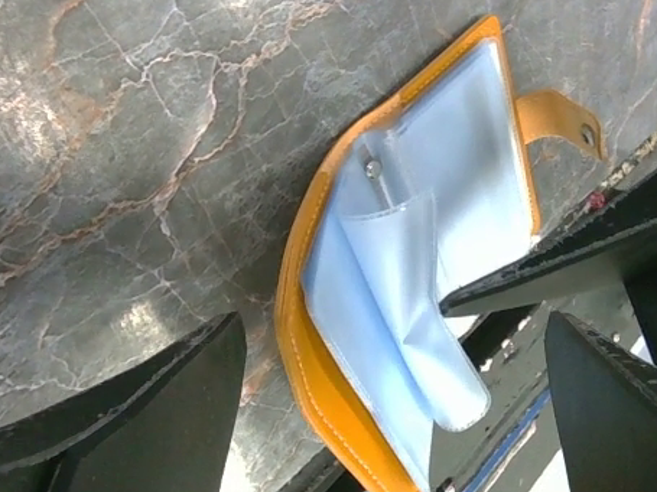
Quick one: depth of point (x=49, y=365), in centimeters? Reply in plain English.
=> The camera sees point (x=49, y=365) at a depth of 15.0 centimetres.
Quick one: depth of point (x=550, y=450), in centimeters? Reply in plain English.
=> The camera sees point (x=550, y=450) at a depth of 35.2 centimetres.
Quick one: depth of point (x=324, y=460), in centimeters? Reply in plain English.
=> The camera sees point (x=324, y=460) at a depth of 22.9 centimetres.
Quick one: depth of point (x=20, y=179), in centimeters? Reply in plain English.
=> The camera sees point (x=20, y=179) at a depth of 13.6 centimetres.
